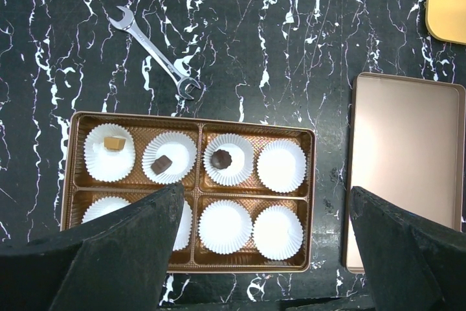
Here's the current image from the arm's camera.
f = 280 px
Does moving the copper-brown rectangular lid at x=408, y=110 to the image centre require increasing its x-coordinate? No.
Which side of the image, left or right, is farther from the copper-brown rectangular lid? Left.
